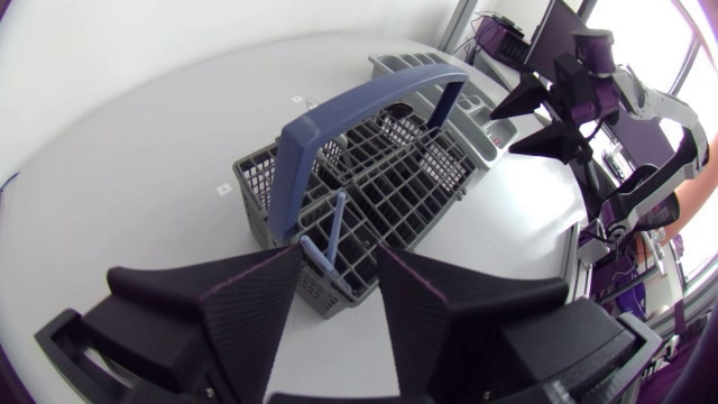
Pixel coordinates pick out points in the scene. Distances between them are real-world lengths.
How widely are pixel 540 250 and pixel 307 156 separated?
1.609ft

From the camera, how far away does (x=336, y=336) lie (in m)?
0.24

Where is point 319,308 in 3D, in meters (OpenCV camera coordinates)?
(-0.029, 0.124, 0.231)

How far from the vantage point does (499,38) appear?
40.39 inches

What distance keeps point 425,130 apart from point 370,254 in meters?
0.17

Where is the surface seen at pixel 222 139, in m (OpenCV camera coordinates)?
(-0.198, -0.068, 0.362)

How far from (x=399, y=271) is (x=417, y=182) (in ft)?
0.53

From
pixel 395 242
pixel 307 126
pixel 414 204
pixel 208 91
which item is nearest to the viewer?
pixel 307 126

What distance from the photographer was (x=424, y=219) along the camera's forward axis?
0.21 m

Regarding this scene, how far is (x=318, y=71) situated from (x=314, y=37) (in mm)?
219

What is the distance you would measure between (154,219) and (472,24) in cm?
172.9

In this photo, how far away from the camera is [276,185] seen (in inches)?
5.41

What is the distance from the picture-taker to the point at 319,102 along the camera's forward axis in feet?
1.54

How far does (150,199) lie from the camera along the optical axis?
0.27 m

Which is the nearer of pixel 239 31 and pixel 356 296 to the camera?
pixel 356 296

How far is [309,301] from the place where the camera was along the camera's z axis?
245mm

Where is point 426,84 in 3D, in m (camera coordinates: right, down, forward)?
(0.053, -0.066, 0.157)

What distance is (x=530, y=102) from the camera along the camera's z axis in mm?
277

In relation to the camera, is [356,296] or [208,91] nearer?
[356,296]

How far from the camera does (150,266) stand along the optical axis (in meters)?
0.22

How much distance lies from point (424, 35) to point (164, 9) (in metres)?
1.22

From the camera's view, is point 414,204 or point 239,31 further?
point 239,31

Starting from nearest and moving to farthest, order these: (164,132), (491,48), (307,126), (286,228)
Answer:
(307,126) < (286,228) < (164,132) < (491,48)
